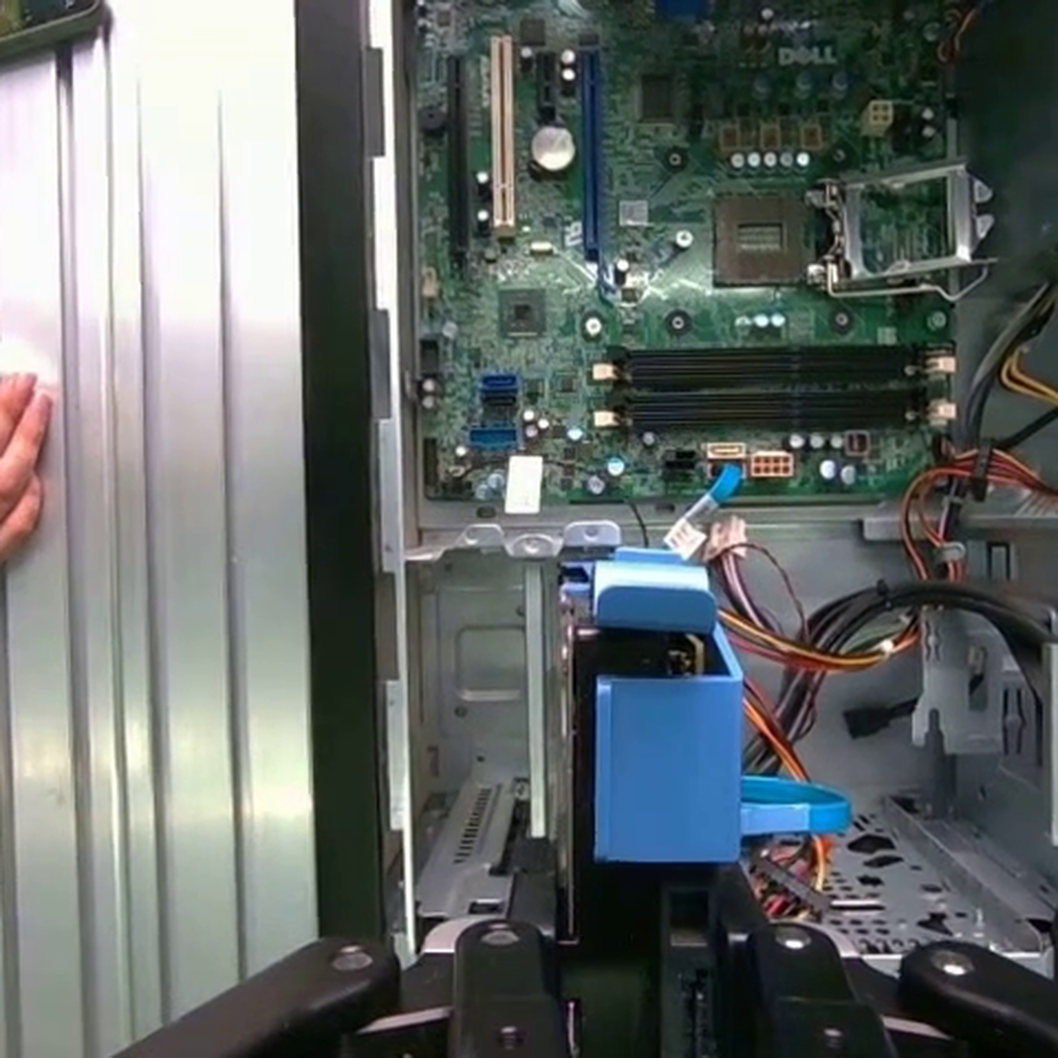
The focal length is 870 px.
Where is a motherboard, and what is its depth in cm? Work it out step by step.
Position in the image: (666, 296)
Edges: (419, 252), (951, 252)
Size in the image = 951 - 419 = 532 px
True size ≈ 24.4 cm
Depth = focal length × true size / size in the image = 870 × 24.4 / 532 = 39.9 cm
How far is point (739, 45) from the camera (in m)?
0.399
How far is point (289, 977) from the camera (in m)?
0.099
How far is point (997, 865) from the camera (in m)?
0.346
